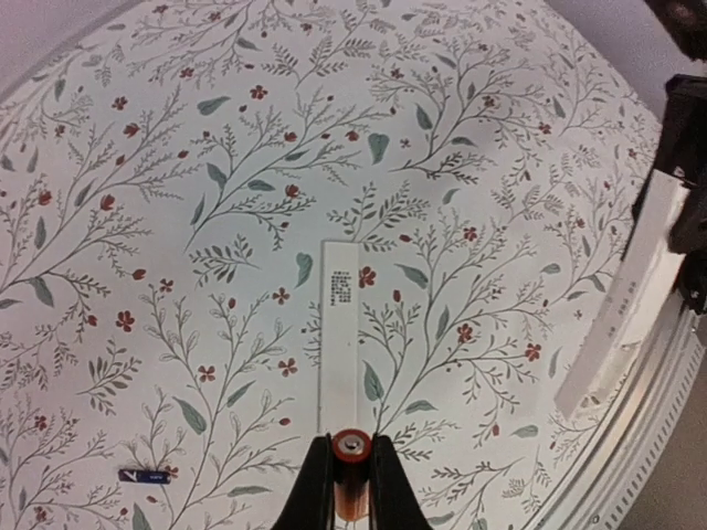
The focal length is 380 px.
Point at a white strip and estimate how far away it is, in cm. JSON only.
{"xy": [337, 383], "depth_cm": 27.3}
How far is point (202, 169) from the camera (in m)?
0.300
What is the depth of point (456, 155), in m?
0.343
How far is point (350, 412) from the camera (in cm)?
26.9
